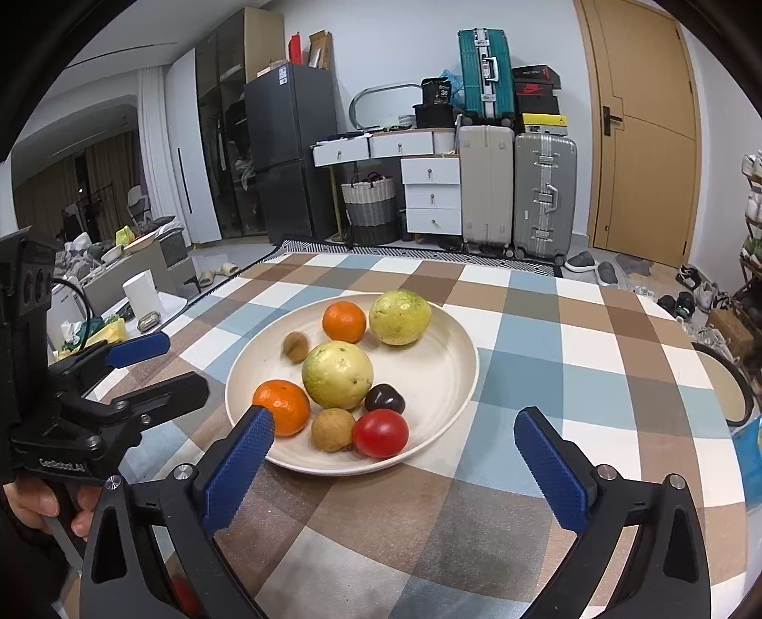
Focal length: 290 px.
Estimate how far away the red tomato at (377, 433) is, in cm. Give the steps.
Physical span ~ 3.3 cm
Endpoints: (352, 433), (408, 433)
Apparent span = 408 - 352 = 56 px
Depth = focal length * physical span / apparent span = 290 * 3.3 / 56 = 17.1 cm
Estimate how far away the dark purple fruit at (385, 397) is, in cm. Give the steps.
Physical span ~ 2.6 cm
Endpoints: (365, 396), (404, 399)
Apparent span = sqrt((404 - 365)**2 + (399 - 396)**2) = 39 px
Depth = focal length * physical span / apparent span = 290 * 2.6 / 39 = 19.3 cm
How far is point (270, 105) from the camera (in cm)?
158.1
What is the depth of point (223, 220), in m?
2.60
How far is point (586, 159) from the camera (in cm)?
151.9
